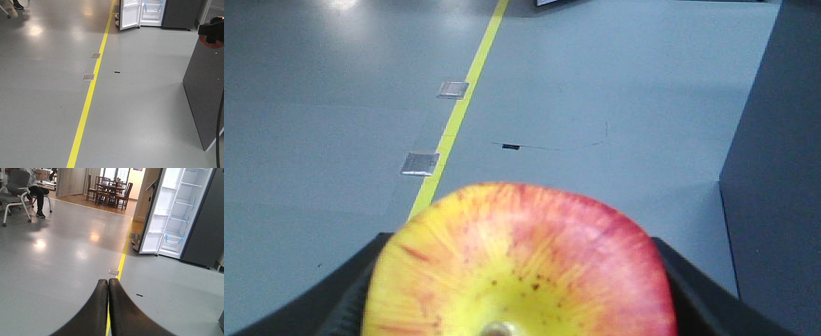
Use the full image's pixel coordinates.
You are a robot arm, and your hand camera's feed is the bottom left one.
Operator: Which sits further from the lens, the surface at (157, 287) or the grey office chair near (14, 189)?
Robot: grey office chair near (14, 189)
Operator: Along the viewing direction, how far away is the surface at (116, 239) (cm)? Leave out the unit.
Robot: 321.8
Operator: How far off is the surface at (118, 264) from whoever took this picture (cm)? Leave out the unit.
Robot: 228.4
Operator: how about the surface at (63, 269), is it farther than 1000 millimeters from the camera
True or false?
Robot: True
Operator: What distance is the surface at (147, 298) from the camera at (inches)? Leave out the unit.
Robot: 66.5
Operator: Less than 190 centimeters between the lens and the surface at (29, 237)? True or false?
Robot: False
